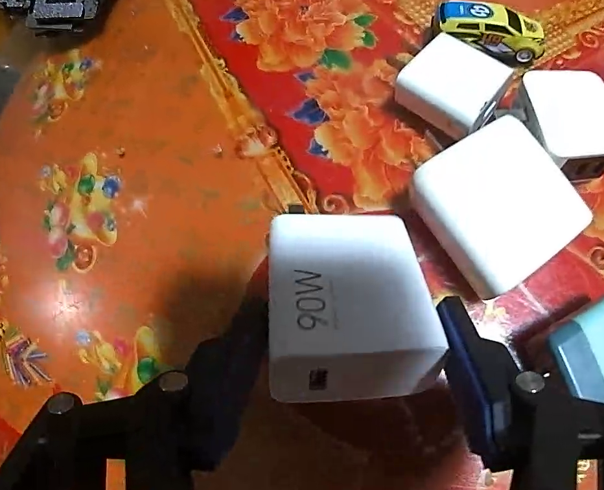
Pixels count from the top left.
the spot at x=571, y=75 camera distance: 0.145 metres
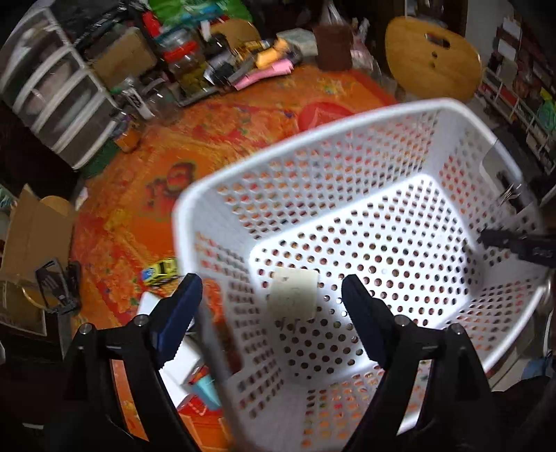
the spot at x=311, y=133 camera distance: 0.159 metres
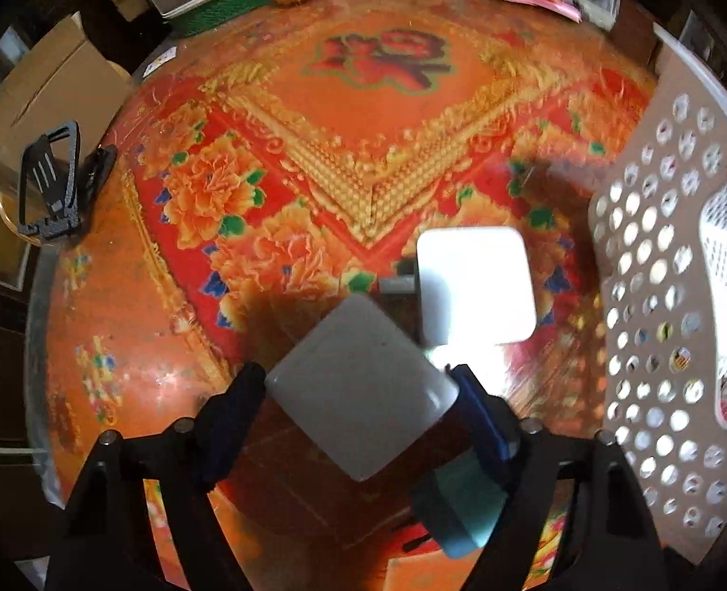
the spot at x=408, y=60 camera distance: 0.193 metres
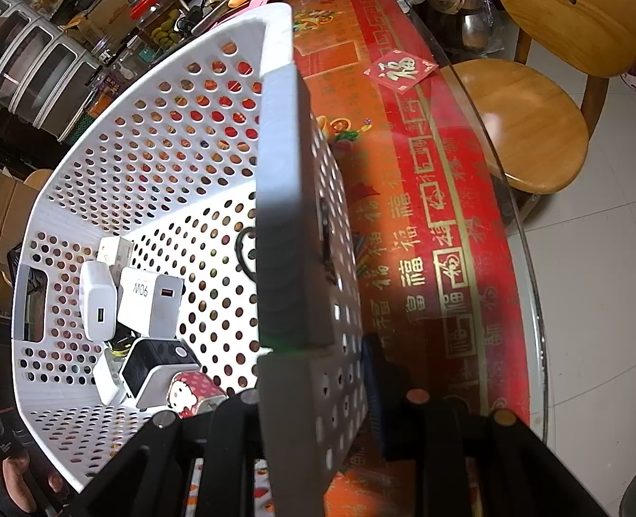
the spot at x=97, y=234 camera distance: 0.258 metres
